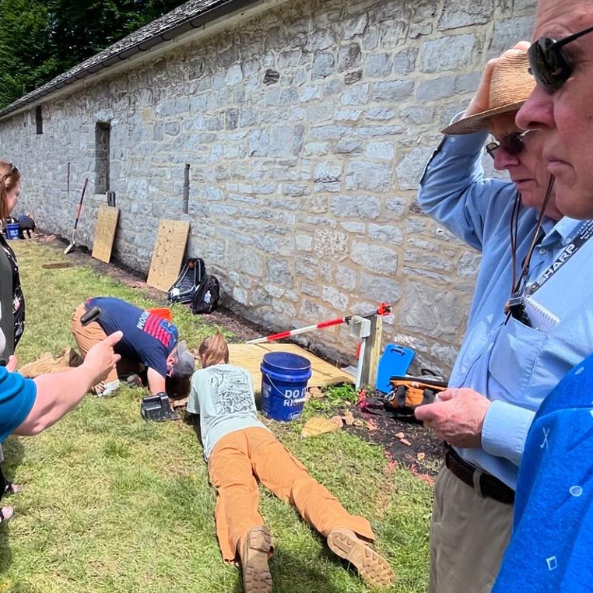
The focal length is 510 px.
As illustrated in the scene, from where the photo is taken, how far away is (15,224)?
12699 millimetres

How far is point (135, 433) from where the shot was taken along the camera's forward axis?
3.95 metres

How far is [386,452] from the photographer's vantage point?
12.8 ft

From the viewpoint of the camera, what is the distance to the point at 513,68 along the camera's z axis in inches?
61.8

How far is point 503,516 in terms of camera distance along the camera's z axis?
1.48 meters

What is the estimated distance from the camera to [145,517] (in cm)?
308

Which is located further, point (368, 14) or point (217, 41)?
point (217, 41)

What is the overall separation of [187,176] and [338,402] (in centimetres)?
443

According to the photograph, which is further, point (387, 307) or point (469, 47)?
point (387, 307)

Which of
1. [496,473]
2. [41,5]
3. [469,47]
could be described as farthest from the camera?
[41,5]

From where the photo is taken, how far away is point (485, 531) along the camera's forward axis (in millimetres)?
1505

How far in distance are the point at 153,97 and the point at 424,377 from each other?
639 cm

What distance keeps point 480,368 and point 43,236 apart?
13.8 metres

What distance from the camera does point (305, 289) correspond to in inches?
220

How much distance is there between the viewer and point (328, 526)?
9.47 ft

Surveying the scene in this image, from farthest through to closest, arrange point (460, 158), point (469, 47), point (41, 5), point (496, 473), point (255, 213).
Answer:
point (41, 5) → point (255, 213) → point (469, 47) → point (460, 158) → point (496, 473)

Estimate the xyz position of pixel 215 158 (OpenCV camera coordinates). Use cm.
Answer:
(-111, -190, 675)

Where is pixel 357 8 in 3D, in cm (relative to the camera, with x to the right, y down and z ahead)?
(58, -275, 466)

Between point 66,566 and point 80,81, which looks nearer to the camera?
point 66,566

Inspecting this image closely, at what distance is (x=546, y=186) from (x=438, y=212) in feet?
2.02

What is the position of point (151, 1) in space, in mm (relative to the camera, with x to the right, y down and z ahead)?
(-5851, -11961, 18923)

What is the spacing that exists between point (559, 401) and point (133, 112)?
30.7 feet

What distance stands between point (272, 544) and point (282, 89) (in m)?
4.56
